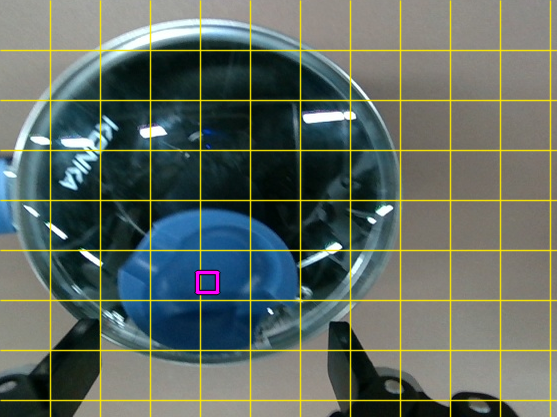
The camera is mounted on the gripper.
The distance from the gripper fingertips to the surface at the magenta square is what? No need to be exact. ~5cm
